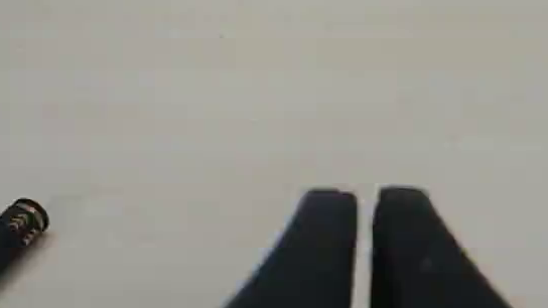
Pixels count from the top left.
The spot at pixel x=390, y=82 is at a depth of 509 mm.
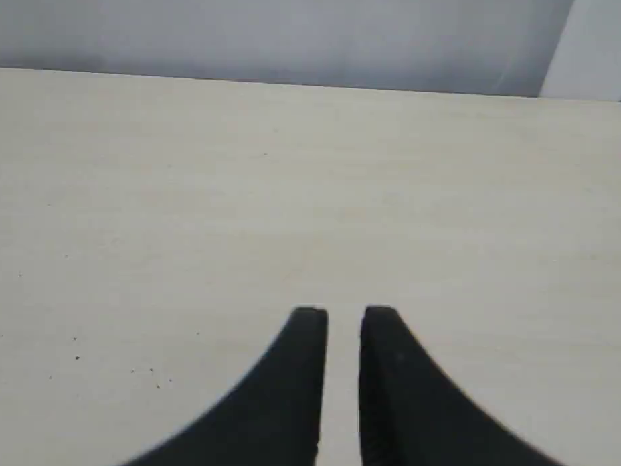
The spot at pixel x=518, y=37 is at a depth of 655 mm.
